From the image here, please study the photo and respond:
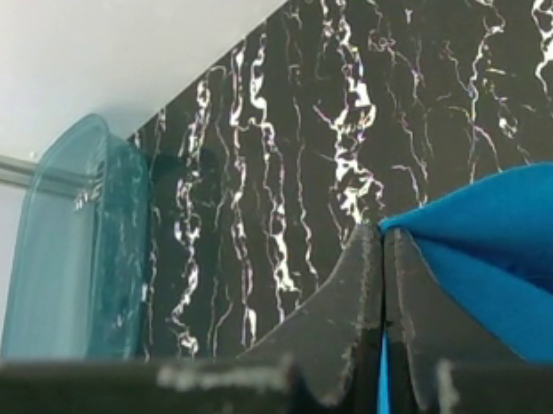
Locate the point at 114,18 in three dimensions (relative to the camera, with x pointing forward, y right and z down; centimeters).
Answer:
(78.3, -17.4, -20.6)

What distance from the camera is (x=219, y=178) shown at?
0.795m

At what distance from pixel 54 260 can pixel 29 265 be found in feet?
0.106

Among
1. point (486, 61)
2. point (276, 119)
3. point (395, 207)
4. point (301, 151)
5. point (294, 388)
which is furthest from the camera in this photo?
point (276, 119)

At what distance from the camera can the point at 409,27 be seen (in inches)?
23.72

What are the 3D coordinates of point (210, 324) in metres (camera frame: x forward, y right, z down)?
(0.741, -0.064, 0.119)

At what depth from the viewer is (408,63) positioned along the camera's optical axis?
593 mm

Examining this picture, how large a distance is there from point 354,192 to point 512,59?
18.3cm

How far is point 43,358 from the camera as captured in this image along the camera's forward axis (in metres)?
0.958

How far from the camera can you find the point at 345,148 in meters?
0.634

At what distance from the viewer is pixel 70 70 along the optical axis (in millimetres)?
861

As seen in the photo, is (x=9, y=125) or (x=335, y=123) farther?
(x=9, y=125)

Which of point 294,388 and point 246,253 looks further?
point 246,253

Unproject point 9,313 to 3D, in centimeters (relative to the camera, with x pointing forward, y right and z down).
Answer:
(96.7, -33.6, 13.4)

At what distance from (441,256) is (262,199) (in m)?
0.564

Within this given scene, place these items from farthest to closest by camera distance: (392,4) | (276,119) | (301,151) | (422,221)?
(276,119)
(301,151)
(392,4)
(422,221)

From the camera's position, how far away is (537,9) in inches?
19.40

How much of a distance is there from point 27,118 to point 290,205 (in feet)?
1.437

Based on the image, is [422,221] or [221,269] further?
[221,269]

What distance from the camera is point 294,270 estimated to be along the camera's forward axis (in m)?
0.654

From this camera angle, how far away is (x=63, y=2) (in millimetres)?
758

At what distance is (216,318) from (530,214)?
594mm

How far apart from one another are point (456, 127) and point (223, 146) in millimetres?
337
